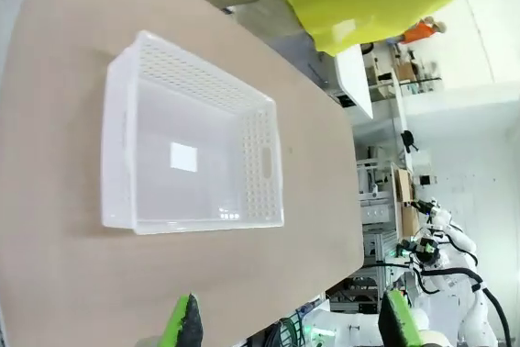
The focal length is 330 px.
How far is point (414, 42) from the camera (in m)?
3.765
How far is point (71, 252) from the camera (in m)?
0.286
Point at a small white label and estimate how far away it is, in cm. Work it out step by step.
Position in the image: (184, 155)
Edges: (183, 145), (183, 170)
Size in the image = 170 - 145 = 25 px
Real size ~ 3.5 cm
Depth = focal length * real size / size in the image = 330 * 3.5 / 25 = 46.2 cm
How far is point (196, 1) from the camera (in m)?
0.476
